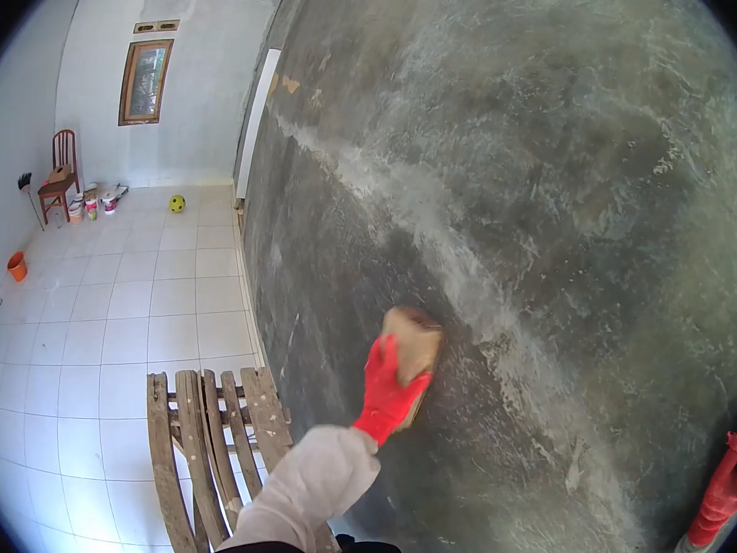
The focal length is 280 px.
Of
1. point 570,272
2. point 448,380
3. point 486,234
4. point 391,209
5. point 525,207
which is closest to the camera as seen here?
point 570,272

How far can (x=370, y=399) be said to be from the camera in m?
0.45

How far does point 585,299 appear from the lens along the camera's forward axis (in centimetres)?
23.4

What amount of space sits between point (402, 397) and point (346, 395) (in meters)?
0.34

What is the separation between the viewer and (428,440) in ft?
1.45

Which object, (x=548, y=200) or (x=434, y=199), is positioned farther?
(x=434, y=199)

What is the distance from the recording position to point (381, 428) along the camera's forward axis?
15.64 inches

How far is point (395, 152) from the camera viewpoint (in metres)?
0.50

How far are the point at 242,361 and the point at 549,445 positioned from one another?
190.3 cm

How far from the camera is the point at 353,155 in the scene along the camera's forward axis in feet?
2.05

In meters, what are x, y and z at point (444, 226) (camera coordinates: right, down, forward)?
(0.112, -0.075, 0.406)

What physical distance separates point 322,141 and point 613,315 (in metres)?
0.82

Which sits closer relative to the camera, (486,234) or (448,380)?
(486,234)

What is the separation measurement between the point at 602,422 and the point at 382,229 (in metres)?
0.48

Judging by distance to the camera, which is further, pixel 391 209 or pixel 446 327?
pixel 391 209

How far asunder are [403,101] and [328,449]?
60.2cm

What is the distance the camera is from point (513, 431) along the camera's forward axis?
30.3 cm

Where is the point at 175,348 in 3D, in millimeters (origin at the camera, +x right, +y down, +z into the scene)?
(-1345, 490, 1588)

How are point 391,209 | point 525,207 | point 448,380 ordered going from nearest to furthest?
point 525,207 → point 448,380 → point 391,209

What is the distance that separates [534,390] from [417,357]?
18.2cm

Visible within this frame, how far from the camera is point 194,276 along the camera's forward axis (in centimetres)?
210.1

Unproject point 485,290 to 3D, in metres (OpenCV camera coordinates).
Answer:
(0.154, 0.017, 0.350)

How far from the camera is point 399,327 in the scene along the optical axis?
0.44m
